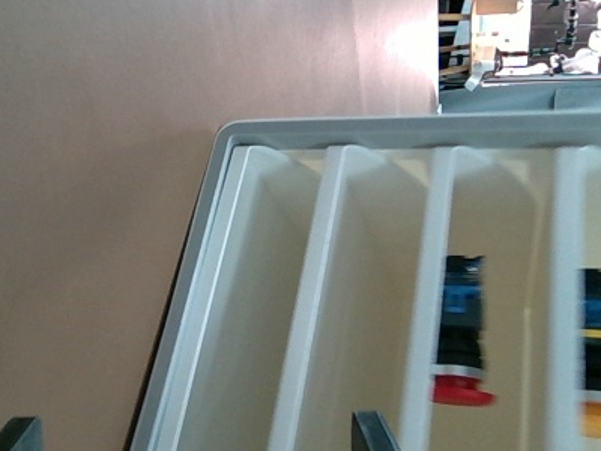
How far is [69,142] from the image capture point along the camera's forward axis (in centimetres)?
26.2

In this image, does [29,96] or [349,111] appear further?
[349,111]

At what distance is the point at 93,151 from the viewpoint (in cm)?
27.9

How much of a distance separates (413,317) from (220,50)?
221 millimetres

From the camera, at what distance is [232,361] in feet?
1.180

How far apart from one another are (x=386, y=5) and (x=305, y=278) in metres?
0.701

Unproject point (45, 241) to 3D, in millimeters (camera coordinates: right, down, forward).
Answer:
(-115, 7, 252)

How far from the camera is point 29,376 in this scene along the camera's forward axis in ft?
0.816

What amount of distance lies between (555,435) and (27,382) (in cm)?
23.9

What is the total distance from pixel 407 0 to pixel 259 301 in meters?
0.882

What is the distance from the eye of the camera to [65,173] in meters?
0.261

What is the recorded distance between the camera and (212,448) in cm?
34.0

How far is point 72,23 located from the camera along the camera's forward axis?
0.847 feet

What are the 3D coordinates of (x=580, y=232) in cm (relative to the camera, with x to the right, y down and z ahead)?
(14.3, 0.3, 31.6)

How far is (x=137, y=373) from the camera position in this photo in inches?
13.03

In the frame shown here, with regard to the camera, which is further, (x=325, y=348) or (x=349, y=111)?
(x=349, y=111)

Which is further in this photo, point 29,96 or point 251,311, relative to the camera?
point 251,311
